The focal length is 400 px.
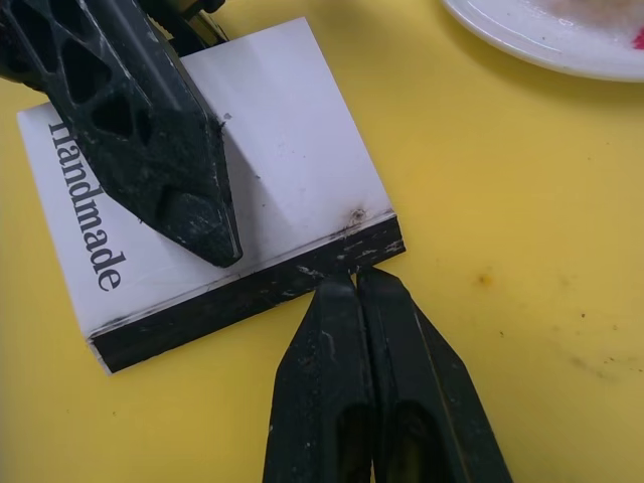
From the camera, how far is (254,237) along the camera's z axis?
9.9 cm

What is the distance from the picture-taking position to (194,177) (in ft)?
0.261

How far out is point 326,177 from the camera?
0.102 m

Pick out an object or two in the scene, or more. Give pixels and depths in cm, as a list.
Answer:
- black striking strip (251, 294): 9.9 cm

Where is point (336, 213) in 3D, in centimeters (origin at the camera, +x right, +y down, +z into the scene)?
(0.4, -0.6, 10.0)

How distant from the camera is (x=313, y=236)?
0.099 m

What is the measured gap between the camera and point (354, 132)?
106 mm

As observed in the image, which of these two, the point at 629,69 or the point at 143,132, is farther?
the point at 629,69

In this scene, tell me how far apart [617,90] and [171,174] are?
14.1 centimetres

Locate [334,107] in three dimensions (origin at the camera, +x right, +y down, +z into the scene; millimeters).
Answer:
(3, -36, 107)

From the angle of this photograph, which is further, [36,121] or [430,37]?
[430,37]

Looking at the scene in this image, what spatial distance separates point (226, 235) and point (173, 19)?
2.96 inches

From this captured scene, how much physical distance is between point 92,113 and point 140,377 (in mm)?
64

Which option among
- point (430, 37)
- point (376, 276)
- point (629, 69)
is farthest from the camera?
point (430, 37)

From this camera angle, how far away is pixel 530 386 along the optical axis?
0.092m

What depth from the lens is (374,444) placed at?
0.207ft

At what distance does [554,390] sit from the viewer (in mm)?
91

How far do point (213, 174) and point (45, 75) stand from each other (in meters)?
0.041
